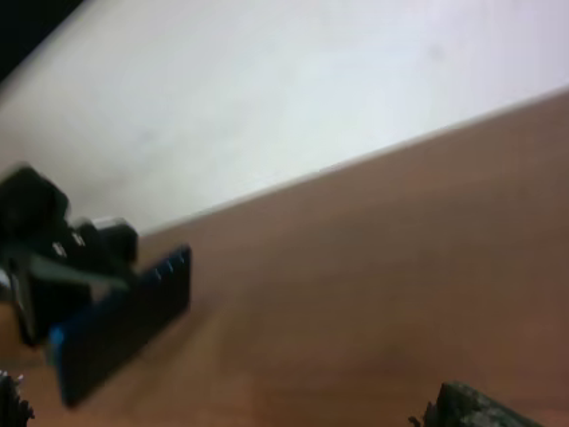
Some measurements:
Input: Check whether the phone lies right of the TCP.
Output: No
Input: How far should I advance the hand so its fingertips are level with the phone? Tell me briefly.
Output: Approx. 18.8 centimeters.
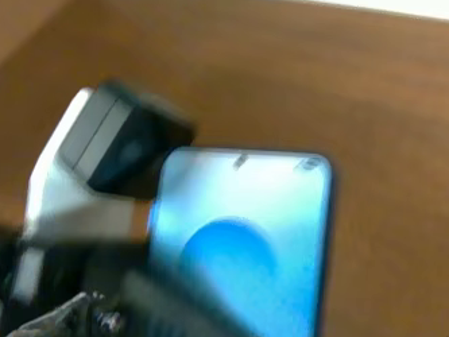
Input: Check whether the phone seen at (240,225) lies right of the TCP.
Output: No
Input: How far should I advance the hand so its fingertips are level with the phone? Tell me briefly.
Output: Approx. 7.1 centimeters.
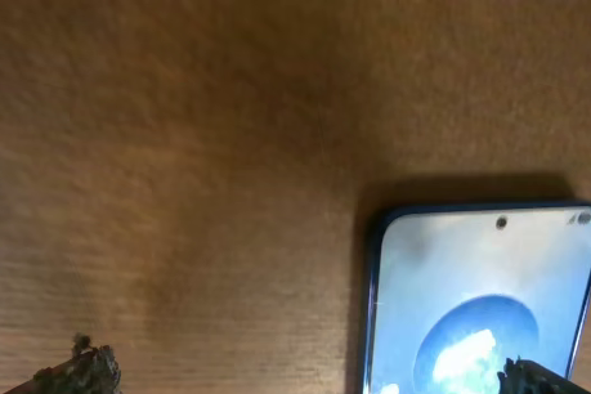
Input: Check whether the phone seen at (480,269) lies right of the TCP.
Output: Yes
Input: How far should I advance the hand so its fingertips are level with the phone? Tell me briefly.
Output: Approx. 3.5 centimeters.
